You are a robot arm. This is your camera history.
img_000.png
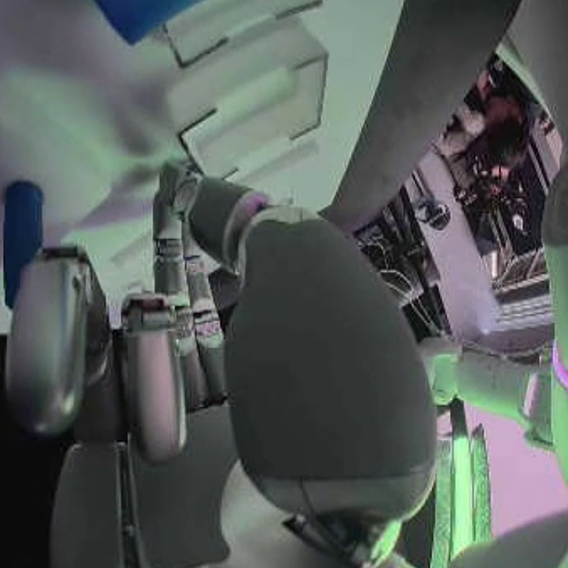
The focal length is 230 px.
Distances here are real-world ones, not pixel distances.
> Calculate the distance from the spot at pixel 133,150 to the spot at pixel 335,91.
11.7 cm
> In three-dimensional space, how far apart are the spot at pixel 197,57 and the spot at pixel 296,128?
6.3 cm
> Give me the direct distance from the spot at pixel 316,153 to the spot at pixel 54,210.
17.9 cm
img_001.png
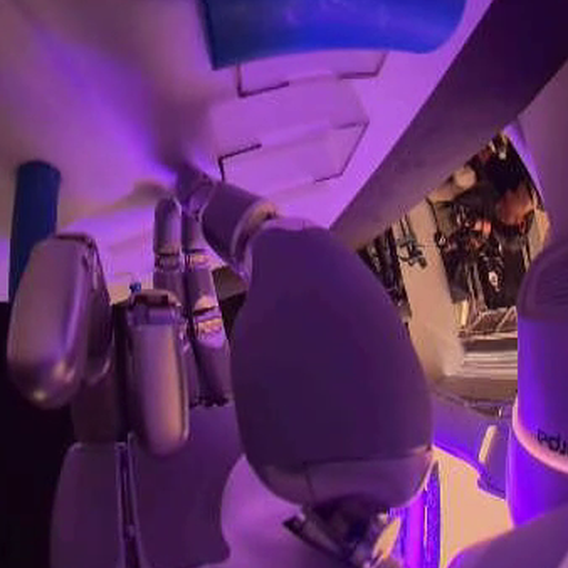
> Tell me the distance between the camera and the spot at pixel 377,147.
14.9 cm
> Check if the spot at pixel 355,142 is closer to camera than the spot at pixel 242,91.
No
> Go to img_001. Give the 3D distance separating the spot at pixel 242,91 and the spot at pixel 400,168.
20.1 cm
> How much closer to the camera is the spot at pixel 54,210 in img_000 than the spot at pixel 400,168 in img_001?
14.2 cm
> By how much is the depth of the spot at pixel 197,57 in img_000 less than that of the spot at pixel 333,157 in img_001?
5.9 cm
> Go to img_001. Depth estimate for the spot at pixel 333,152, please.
11.3 cm
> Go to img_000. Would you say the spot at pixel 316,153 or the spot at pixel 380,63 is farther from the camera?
The spot at pixel 316,153
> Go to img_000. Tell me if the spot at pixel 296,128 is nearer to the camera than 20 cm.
Yes
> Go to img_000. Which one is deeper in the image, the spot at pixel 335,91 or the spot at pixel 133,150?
The spot at pixel 335,91
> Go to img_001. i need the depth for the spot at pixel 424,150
18.6 cm
